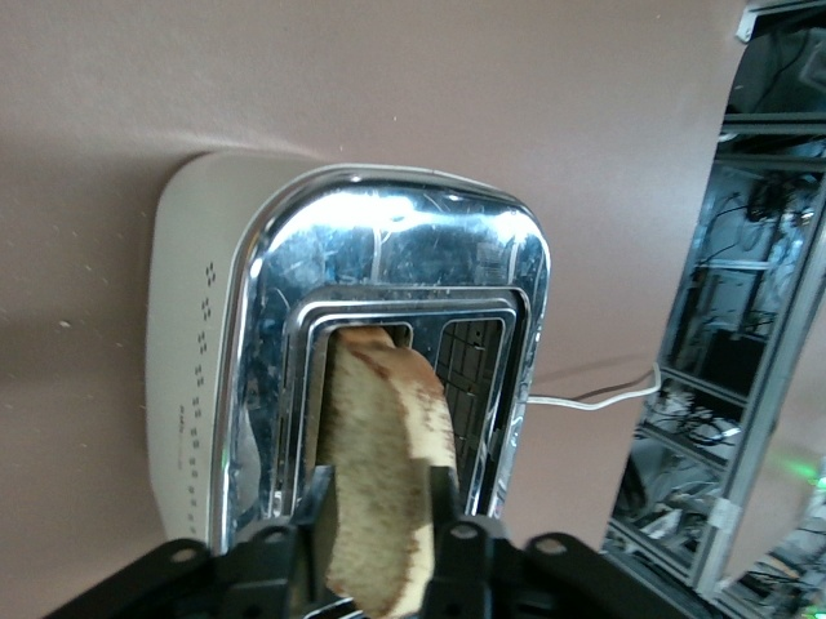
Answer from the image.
With depth held fixed, what translation aligns the gripper with the toaster at pixel (194, 388)?
Left: 7.6 cm, up: 2.6 cm
What's the remaining forward stroke to the bread at pixel (383, 477)?
Roughly 1.3 cm
What advance is still needed to bring the fingertips level with the toaster at pixel (194, 388)?
Roughly 3.5 cm
